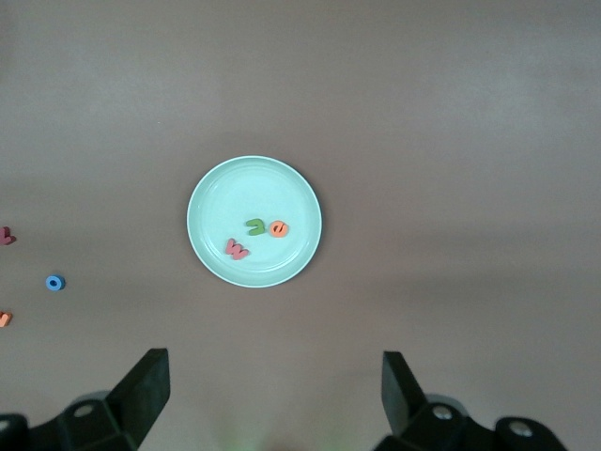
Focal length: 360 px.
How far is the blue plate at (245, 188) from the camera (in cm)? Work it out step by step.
Actual size: about 19.9 cm
Edge pixels: (187, 221), (321, 221)
Size in the image = 321 - 187 = 134 px
Depth = focal length * actual size / size in the image = 360 * 19.9 / 134 = 53.5 cm
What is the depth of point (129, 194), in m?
0.553
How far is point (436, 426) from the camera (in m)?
0.098
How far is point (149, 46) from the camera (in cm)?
50.9
